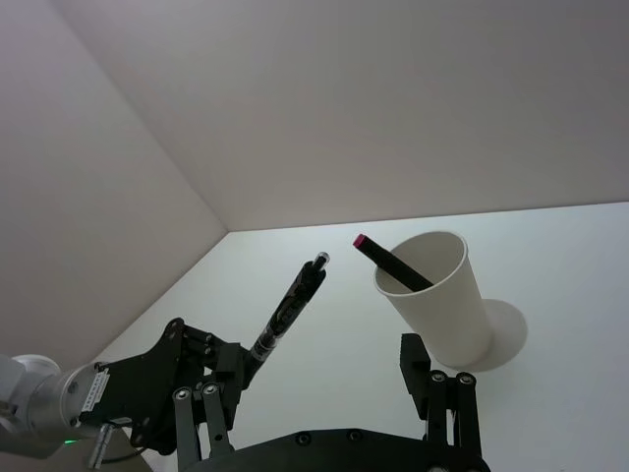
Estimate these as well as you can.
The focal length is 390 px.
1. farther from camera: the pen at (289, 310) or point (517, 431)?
Point (517, 431) lies farther out.
